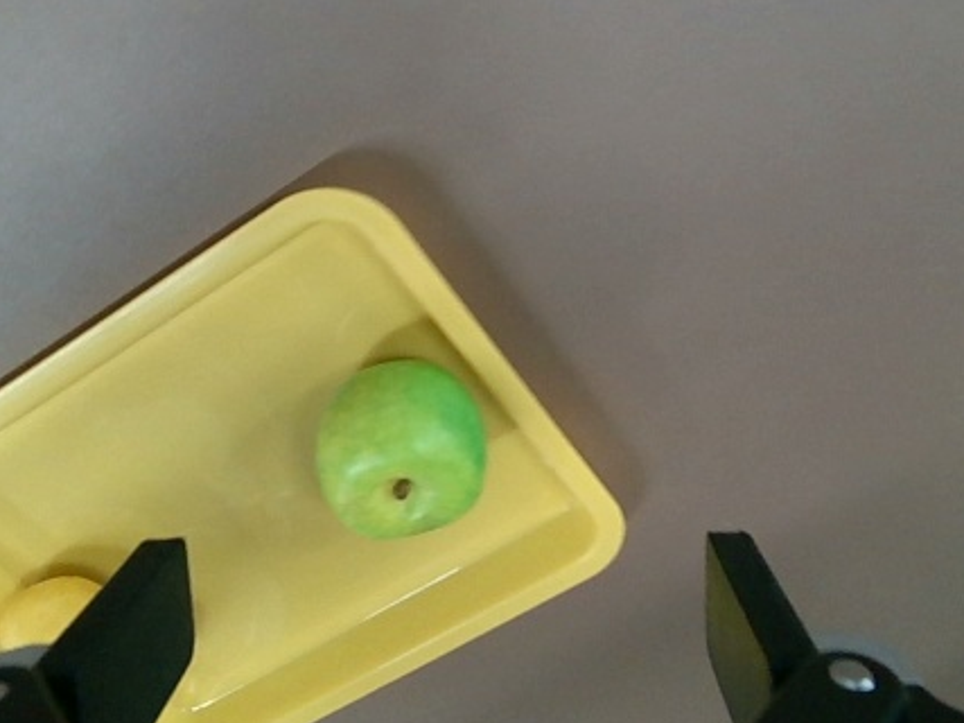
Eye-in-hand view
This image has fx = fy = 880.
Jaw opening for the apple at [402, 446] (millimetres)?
81 mm
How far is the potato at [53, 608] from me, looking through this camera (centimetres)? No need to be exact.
46 cm
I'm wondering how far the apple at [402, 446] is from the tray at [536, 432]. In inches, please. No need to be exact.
3 in
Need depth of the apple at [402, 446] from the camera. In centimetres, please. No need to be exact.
39 cm
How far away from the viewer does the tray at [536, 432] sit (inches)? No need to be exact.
17 in
